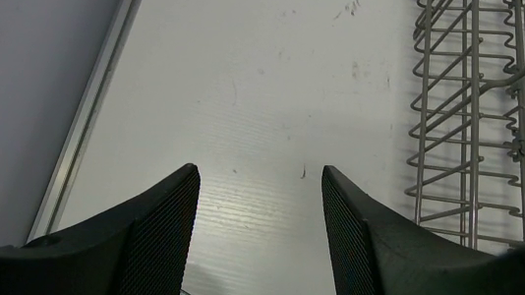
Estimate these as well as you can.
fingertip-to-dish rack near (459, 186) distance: 0.316 m
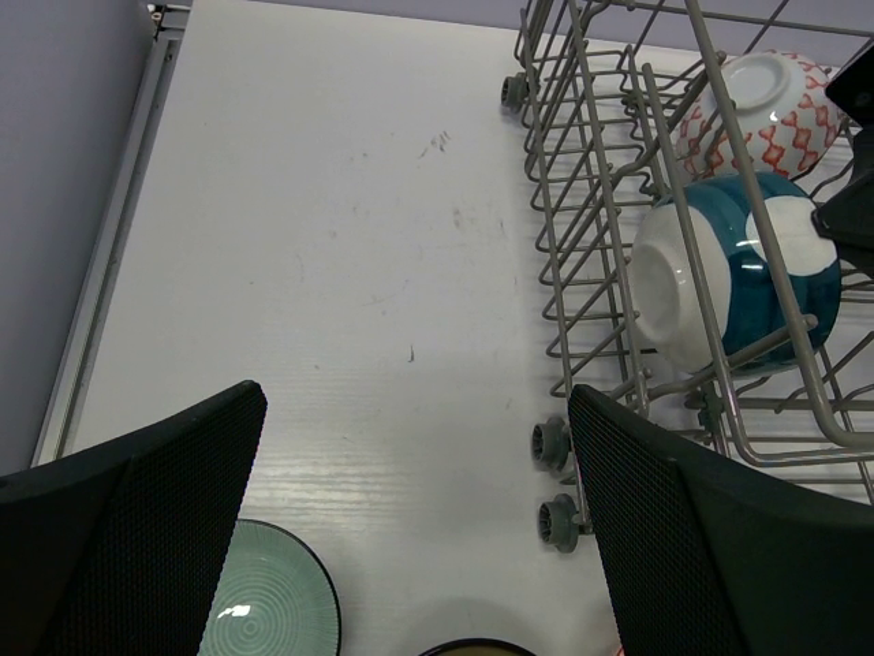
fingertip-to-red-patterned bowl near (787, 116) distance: 0.398 m
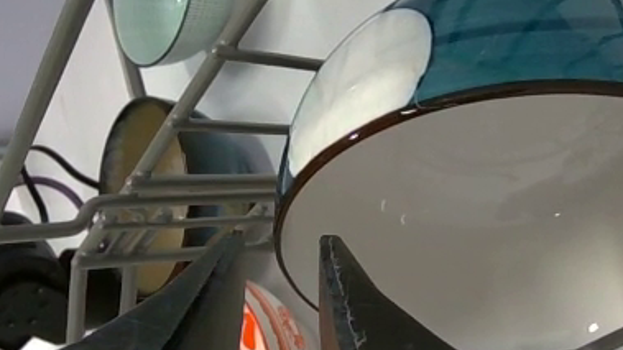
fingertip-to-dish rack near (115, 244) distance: 0.106 m
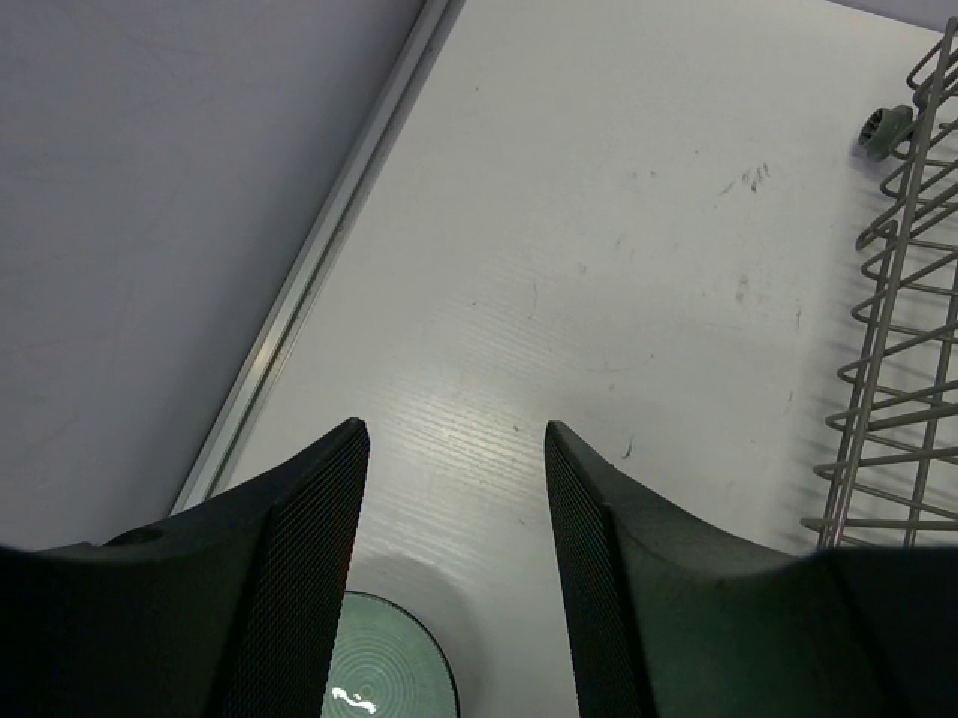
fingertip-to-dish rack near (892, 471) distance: 0.329 m
